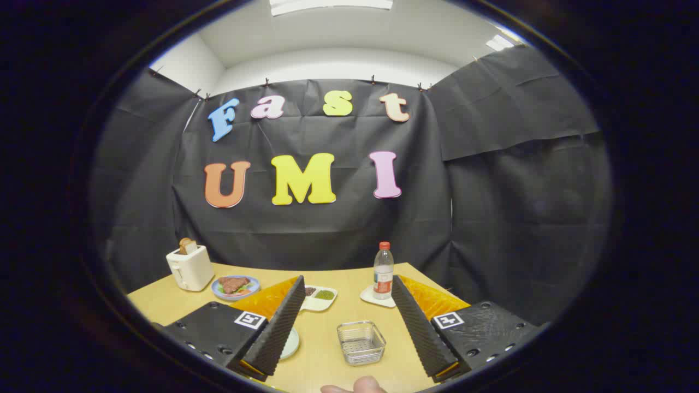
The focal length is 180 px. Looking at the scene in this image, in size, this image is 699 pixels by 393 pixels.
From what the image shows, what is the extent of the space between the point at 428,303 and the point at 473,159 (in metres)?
0.986

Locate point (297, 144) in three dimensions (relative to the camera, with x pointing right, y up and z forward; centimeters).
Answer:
(-33.4, 37.2, 94.4)

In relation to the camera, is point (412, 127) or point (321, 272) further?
point (412, 127)

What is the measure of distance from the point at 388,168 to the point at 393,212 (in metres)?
0.295

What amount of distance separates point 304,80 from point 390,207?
4.034 feet

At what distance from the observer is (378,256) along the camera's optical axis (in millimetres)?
492

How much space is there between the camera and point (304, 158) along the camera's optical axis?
950 millimetres

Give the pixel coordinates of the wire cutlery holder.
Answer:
(361, 342)

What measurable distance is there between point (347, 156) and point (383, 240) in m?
0.602

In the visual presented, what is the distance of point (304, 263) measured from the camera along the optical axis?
0.893m

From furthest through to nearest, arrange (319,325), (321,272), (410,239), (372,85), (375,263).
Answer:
(372,85), (410,239), (321,272), (375,263), (319,325)

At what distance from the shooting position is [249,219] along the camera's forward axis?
858mm

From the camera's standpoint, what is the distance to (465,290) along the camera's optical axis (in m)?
0.728

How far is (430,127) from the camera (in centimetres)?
103.0

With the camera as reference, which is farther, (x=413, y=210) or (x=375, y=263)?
(x=413, y=210)

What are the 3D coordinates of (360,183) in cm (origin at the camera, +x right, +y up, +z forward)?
(3.1, 11.1, 98.7)

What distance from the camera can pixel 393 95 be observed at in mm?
1070

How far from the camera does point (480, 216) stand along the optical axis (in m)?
0.741
